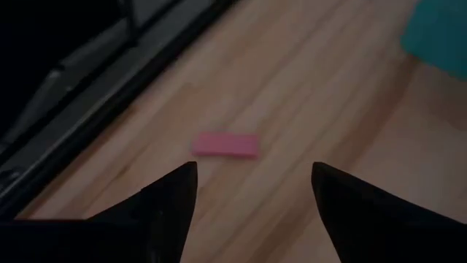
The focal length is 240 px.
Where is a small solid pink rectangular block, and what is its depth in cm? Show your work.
Position in the image: (226, 145)
Edges: (193, 143), (258, 146)
Apparent span = √((258 - 193)² + (146 - 143)²) = 65 px
Physical span ≈ 8.4 cm
Distance = focal length × physical span / apparent span = 240 × 8.4 / 65 = 31.0 cm
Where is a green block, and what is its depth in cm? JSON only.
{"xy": [435, 35], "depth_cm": 26.9}
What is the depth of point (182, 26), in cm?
36.1
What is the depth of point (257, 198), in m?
0.271
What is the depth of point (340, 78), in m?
0.307
